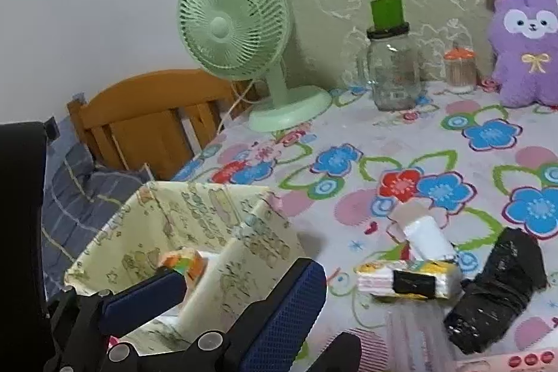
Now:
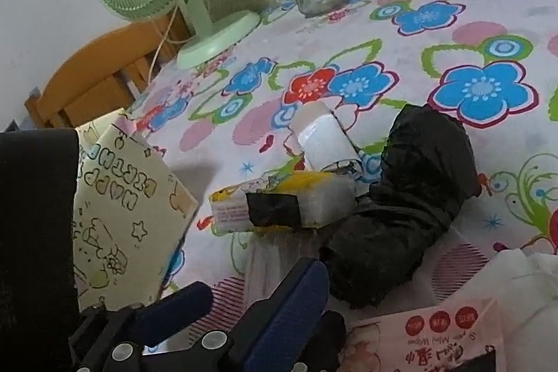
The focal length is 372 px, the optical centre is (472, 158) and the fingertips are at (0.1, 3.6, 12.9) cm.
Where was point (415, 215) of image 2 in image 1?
[508, 297]
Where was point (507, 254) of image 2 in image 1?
out of view
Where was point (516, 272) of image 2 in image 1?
out of view
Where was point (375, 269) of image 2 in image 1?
[485, 329]
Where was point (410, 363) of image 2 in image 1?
out of view
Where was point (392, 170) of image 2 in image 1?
[495, 268]
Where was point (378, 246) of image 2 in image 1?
[487, 315]
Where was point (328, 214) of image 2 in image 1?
[450, 291]
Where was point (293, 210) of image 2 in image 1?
[429, 286]
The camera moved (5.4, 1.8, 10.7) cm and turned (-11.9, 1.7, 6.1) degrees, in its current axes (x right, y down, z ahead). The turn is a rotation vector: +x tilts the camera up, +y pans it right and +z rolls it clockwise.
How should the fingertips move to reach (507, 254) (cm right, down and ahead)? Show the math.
Same point in image 1: out of view, so can't triangulate
Depth by eye ~ 14.9 cm
Right of the camera ~ 1.4 cm
Down from the camera ~ 4.0 cm
From the fingertips = (right, down, depth) - fingertips = (1.4, 4.0, 14.9) - (0.1, 3.6, 12.9) = (1.3, 0.4, 2.0) cm
Between the fingers? no
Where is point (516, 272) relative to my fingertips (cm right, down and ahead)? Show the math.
Same point in image 1: out of view, so can't triangulate
Depth by eye ~ 13.9 cm
Right of the camera ~ 1.7 cm
Down from the camera ~ 4.4 cm
From the fingertips = (right, down, depth) - fingertips = (1.7, 4.4, 13.9) - (0.1, 3.6, 12.9) = (1.6, 0.8, 1.0) cm
Between the fingers? maybe
